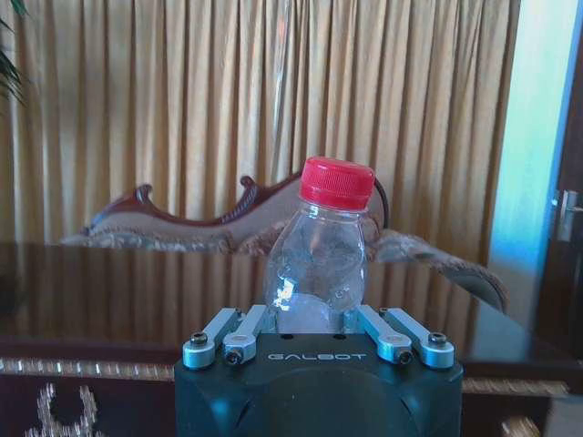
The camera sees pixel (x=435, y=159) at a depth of 2.58 metres.
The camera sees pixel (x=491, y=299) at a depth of 1.19 metres.
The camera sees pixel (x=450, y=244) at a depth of 2.66 metres.
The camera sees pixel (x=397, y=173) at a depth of 2.59 metres.
